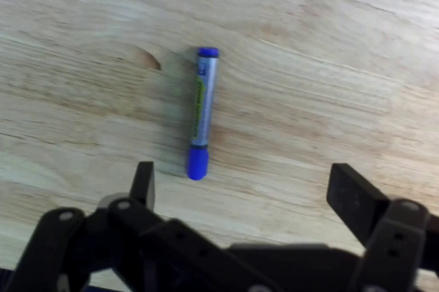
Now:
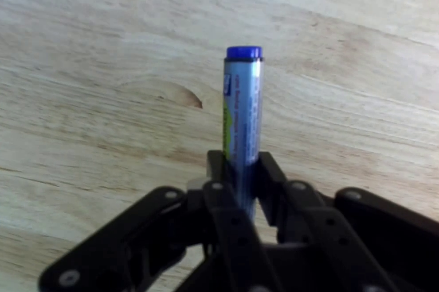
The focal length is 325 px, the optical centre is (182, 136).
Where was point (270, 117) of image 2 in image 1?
[227, 80]
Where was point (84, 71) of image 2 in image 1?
[42, 30]
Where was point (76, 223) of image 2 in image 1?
[44, 172]
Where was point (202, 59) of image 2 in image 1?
[161, 21]
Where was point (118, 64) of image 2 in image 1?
[76, 23]
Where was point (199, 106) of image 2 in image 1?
[158, 68]
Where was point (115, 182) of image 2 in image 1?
[80, 137]
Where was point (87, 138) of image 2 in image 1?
[50, 96]
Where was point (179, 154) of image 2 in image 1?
[140, 113]
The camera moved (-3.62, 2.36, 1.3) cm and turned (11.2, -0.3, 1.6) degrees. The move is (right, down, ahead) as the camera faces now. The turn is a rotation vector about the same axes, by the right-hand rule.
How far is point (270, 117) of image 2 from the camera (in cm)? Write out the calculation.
Same point in image 1: (227, 80)
Lens distortion: small
Without the rotation = (227, 80) rotated by (-11.2, 0.3, -1.6) degrees = (227, 143)
Parallax in x = 227 - 270 = -43 px
Pixels from centre = 227 - 182 = 45 px
Depth = (focal length * move right - pixels from centre * move ahead) / parallax = (325 * (-3.62) - 45 * 1.3) / (-43) = (-1176.5 - 58.5) / (-43) = -1235 / (-43) = 28.7 cm
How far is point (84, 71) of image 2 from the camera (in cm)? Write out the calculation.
Same point in image 1: (42, 30)
Lens distortion: small
Without the rotation = (42, 30) rotated by (-11.2, 0.3, -1.6) degrees = (48, 101)
Parallax in x = 48 - 84 = -36 px
Pixels from centre = 48 - 182 = -134 px
Depth = (focal length * move right - pixels from centre * move ahead) / parallax = (325 * (-3.62) - (-134) * 1.3) / (-36) = (-1176.5 - (-174.2)) / (-36) = -1002.3 / (-36) = 27.8 cm
